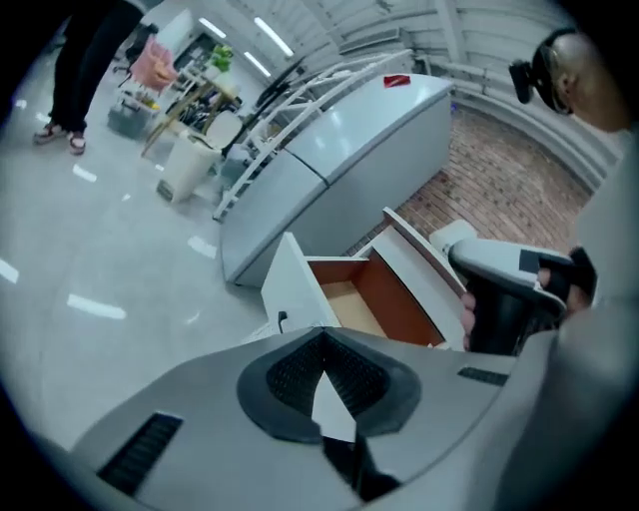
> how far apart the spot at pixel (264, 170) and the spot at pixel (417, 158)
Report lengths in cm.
85.6 centimetres
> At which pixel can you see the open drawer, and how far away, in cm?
(359, 295), 45.2 centimetres
